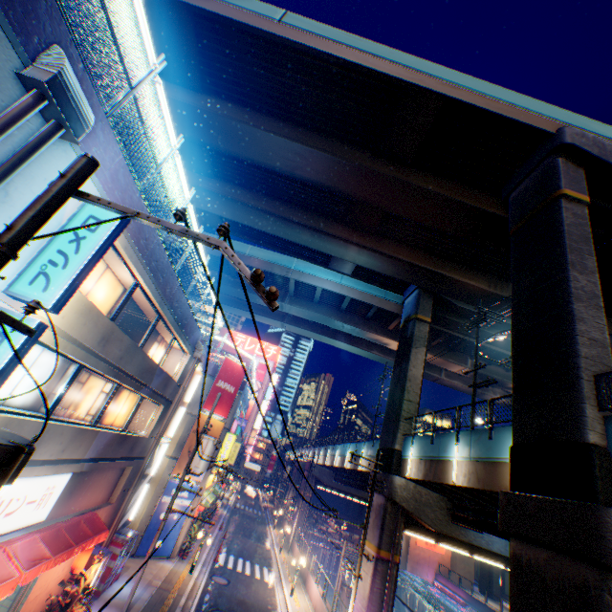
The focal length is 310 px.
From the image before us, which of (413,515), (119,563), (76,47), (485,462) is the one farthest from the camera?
(413,515)

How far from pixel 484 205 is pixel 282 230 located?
14.8 metres

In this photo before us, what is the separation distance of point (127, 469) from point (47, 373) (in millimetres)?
8722

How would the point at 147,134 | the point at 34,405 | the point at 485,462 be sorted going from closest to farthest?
the point at 147,134, the point at 34,405, the point at 485,462

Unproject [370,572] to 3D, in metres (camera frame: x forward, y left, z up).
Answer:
(18.45, -3.89, -16.06)

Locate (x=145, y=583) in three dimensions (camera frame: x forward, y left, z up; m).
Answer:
(16.52, 8.64, -14.99)

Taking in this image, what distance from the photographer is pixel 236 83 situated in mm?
18344

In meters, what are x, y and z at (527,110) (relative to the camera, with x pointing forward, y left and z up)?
(16.02, -11.59, 10.23)

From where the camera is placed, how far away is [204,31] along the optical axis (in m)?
16.6

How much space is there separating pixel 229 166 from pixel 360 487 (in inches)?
1435

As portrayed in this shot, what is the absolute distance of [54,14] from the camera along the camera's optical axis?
492cm

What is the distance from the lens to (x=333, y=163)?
19047 millimetres

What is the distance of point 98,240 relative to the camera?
252 inches

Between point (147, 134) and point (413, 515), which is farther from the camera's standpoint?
point (413, 515)

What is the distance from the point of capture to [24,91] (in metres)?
4.86

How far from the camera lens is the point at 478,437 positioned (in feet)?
47.2

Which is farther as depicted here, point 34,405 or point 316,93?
point 316,93

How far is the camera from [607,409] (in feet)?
30.1

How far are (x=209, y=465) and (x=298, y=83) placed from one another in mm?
21704

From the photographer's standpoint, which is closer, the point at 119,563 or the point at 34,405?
the point at 34,405

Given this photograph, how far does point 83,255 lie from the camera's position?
6.20m

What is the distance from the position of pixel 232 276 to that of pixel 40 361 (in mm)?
27975

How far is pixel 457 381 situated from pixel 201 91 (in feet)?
134
